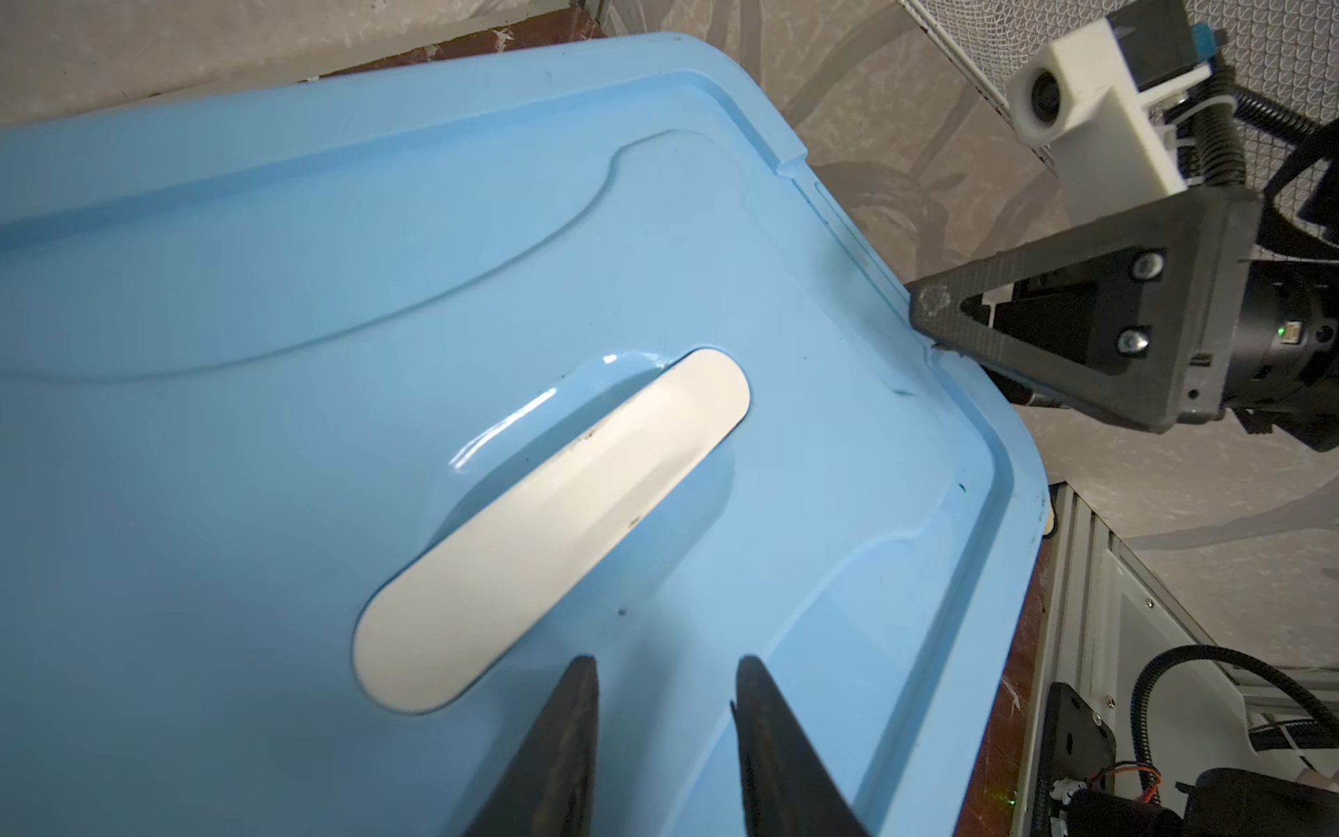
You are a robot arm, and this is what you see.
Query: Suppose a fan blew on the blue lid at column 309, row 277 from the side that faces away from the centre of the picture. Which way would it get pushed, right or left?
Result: right
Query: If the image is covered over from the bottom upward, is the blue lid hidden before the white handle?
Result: no
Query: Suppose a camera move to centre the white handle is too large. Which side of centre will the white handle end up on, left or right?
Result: right
